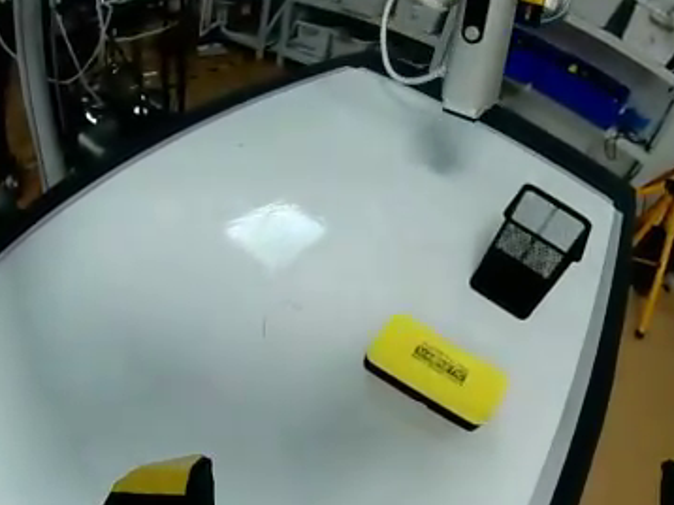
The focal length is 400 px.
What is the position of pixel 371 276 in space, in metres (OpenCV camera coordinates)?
(0.033, 0.023, 0.380)

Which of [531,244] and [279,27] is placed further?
[279,27]

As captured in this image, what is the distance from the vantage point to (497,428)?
0.280m

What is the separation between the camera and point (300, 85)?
0.652 m

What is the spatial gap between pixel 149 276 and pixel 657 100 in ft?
7.575

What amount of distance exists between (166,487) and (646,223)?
194.9cm

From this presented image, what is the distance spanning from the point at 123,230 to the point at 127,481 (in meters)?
0.370

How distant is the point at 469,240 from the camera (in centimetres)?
43.3

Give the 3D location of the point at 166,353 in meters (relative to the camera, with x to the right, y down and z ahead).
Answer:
(-0.145, 0.077, 0.302)

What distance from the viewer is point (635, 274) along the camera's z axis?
5.039ft

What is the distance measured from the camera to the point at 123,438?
24.8 cm

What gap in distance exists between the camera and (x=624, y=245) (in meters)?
0.478

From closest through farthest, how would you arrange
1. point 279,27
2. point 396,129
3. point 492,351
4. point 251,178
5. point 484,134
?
point 492,351 < point 251,178 < point 396,129 < point 484,134 < point 279,27

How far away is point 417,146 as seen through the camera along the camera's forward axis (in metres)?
0.560

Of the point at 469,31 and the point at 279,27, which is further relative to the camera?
the point at 279,27

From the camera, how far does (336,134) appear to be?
550mm

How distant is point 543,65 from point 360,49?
1.111 meters

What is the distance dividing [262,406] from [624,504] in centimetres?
131.5

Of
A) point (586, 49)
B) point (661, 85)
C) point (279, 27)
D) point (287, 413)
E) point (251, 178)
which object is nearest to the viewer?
point (287, 413)

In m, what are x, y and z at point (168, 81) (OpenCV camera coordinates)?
(-0.968, -0.924, 1.901)

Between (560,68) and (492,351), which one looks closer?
(492,351)

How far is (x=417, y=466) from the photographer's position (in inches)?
10.10

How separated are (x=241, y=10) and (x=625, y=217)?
9.819 feet
